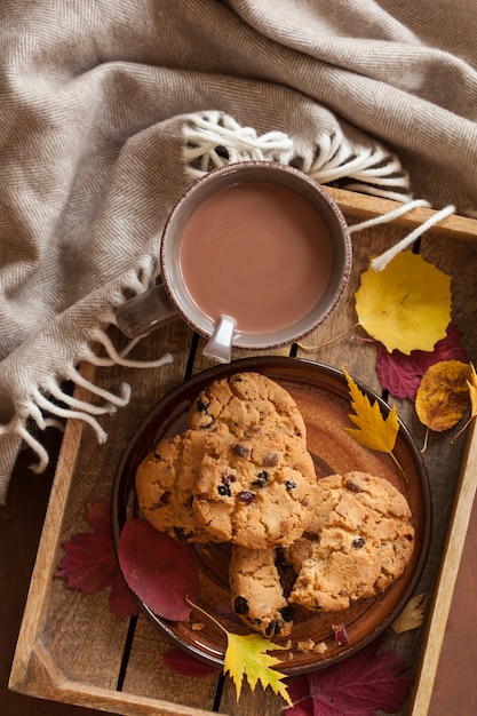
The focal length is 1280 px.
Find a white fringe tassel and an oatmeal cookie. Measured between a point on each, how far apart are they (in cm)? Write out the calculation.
White fringe tassel: pixel (410, 238), depth ~ 74.9 cm
Oatmeal cookie: pixel (351, 542), depth ~ 71.1 cm
Gap in the image plane ~ 17.7 cm
Depth gap = 74.9 - 71.1 = 3.8 cm
Total distance = sqrt(gap in the image plane**2 + depth gap**2) = sqrt(17.7**2 + 3.8**2) = 18.1 cm
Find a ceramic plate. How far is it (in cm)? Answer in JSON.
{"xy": [327, 460], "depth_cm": 74.8}
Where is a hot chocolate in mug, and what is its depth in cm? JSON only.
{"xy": [248, 260], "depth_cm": 70.4}
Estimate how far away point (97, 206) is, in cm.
77.9
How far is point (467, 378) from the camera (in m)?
0.755
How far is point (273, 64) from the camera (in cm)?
75.7
